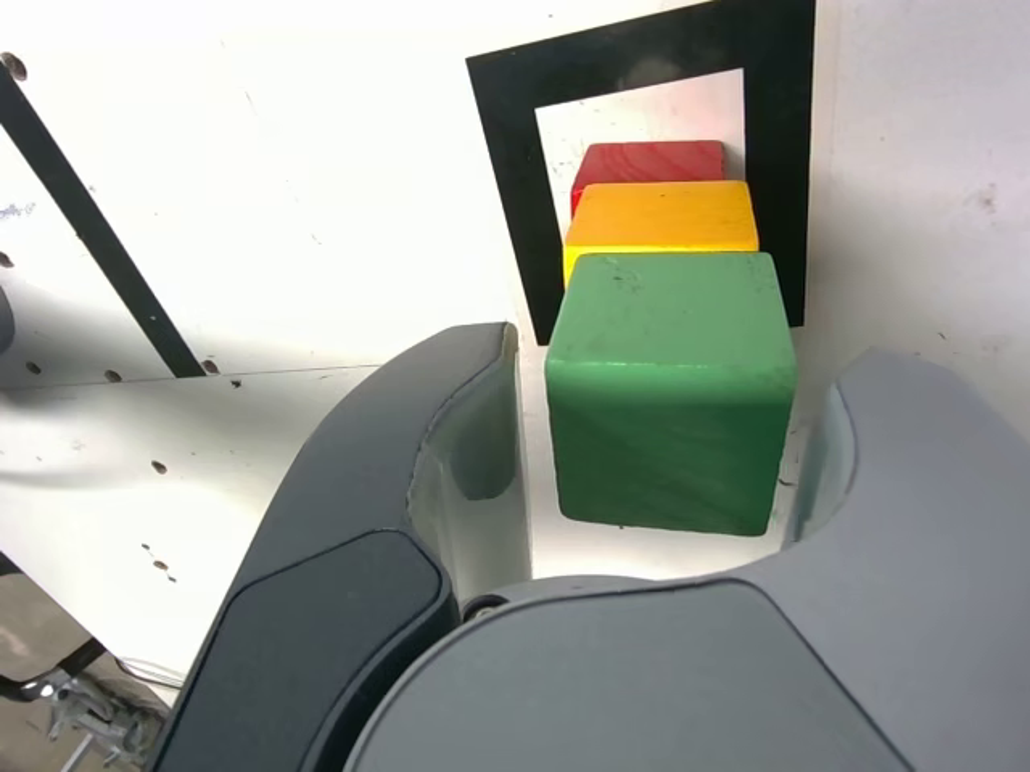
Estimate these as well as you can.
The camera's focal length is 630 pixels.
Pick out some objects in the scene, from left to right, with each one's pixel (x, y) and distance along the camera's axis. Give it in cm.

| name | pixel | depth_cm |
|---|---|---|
| red wooden block | [638, 161] | 18.1 |
| green wooden block | [671, 378] | 9.8 |
| yellow wooden block | [686, 216] | 14.1 |

